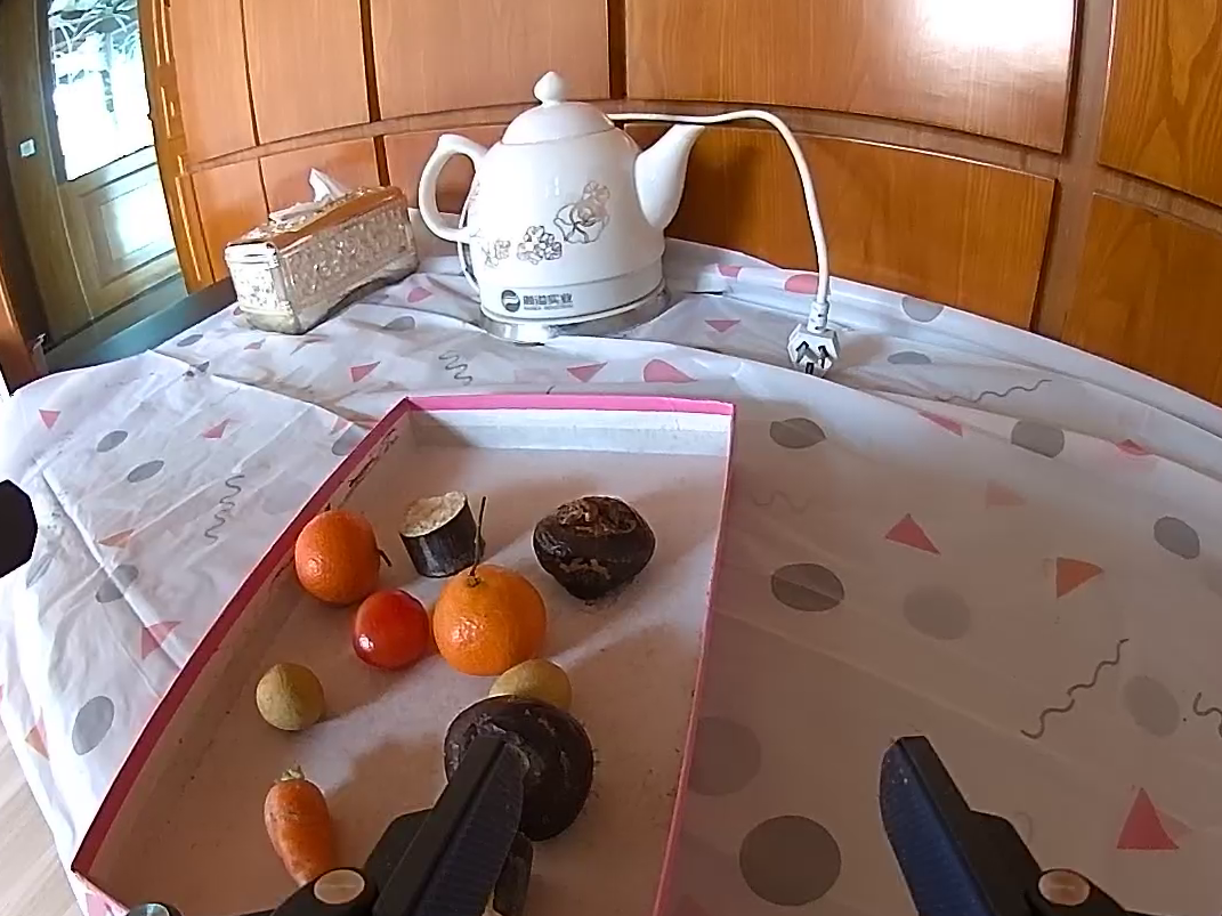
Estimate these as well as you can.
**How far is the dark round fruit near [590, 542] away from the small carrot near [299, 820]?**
About 14.8 cm

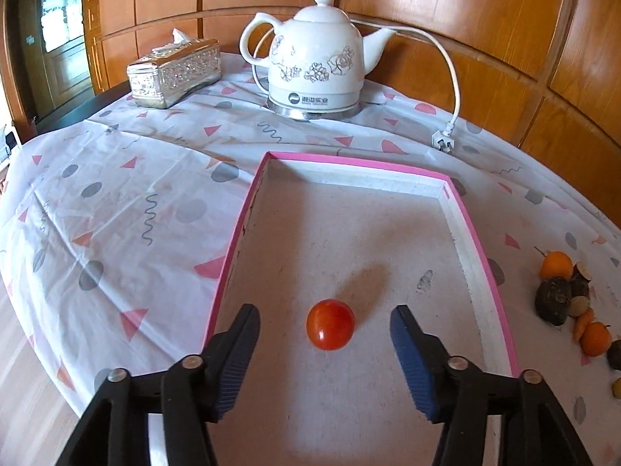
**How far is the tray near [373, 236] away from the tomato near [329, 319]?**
About 9.7 cm

